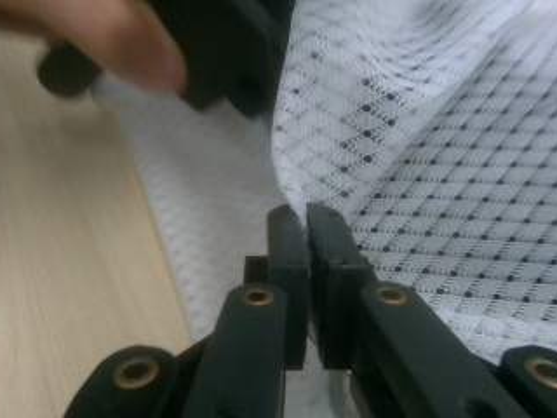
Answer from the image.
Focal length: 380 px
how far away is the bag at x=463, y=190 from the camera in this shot 198 mm
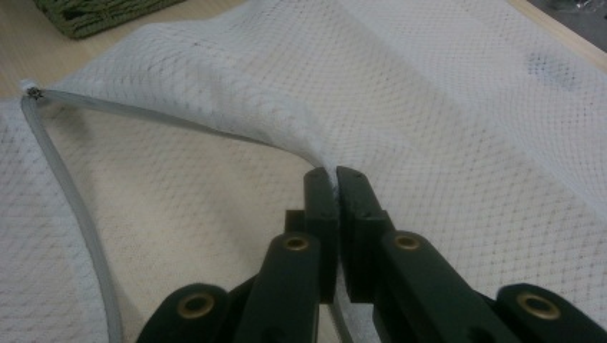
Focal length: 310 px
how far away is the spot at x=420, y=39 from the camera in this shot 261 mm
